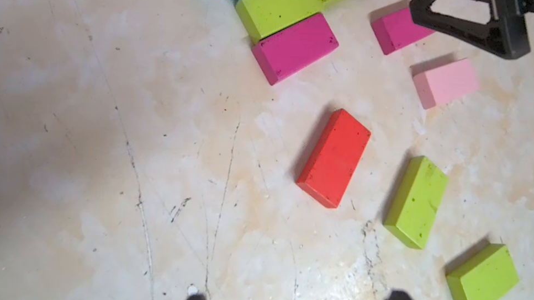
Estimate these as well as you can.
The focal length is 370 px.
The physical width of the red wooden block located at (336, 156) comes out to 1.3 inches.
The longest measurement of the red wooden block located at (336, 156) is around 2.4 inches.
The z-distance from the camera to the red wooden block located at (336, 156) is 10.2 inches.
